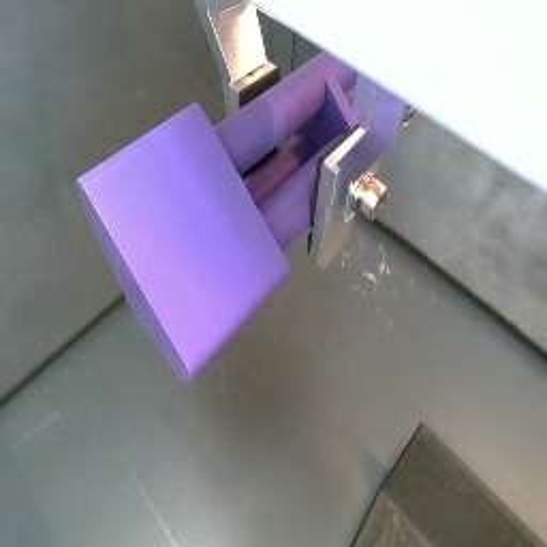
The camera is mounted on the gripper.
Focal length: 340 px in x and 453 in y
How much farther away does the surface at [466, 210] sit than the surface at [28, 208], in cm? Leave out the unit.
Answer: 5.1
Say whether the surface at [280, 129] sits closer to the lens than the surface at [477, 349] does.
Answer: Yes.
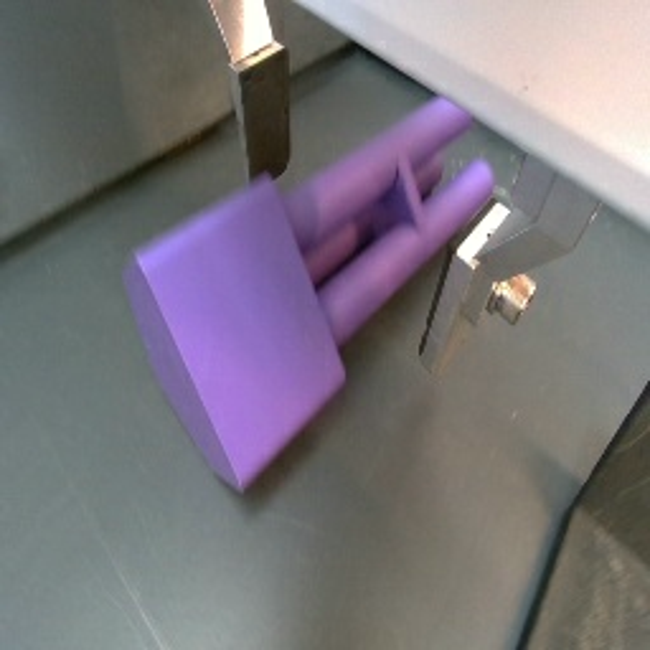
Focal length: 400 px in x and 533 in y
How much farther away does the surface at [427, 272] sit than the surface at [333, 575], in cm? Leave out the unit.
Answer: 6.2
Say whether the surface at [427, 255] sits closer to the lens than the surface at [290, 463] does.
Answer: No.
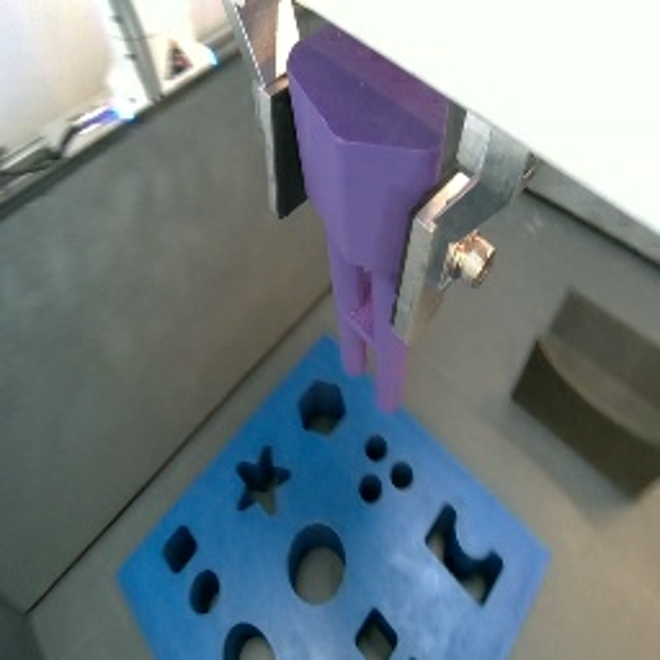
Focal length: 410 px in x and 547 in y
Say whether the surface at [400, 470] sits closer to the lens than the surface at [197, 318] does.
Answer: Yes.
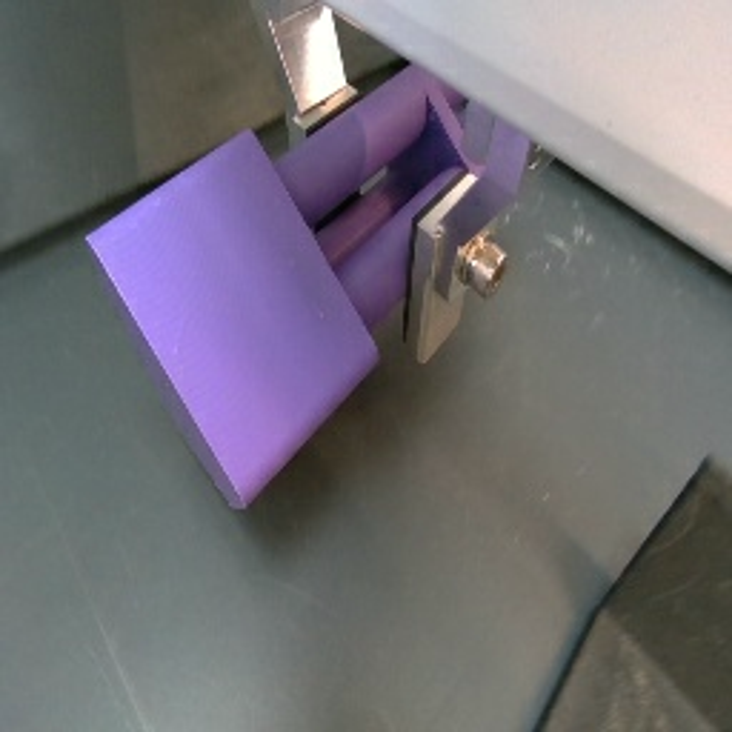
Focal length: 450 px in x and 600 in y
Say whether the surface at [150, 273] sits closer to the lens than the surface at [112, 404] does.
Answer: Yes.
